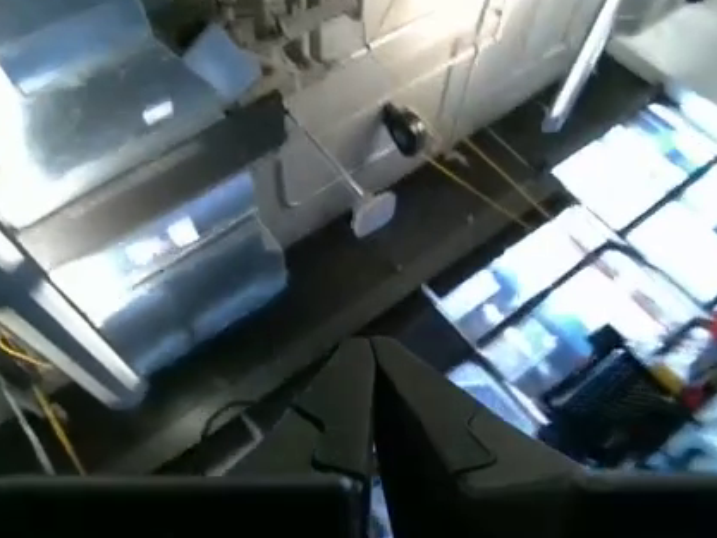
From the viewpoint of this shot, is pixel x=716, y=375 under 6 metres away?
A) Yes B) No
A) Yes
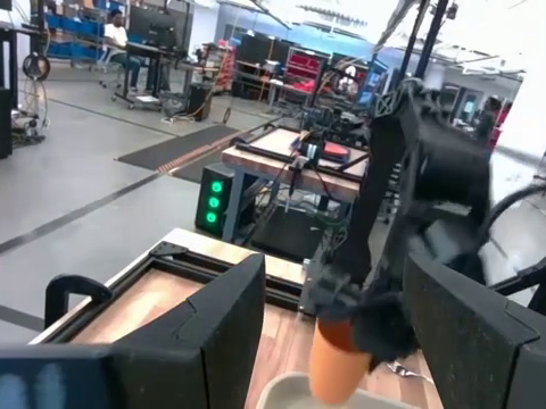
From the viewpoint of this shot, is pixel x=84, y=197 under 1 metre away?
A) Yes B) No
B) No
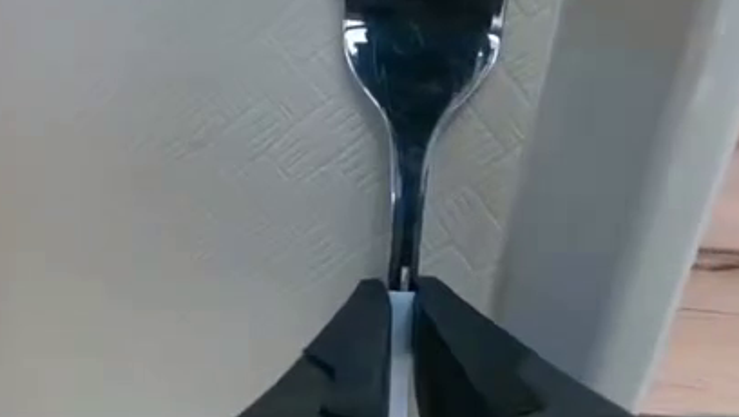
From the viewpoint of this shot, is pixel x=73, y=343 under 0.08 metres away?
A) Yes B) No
B) No
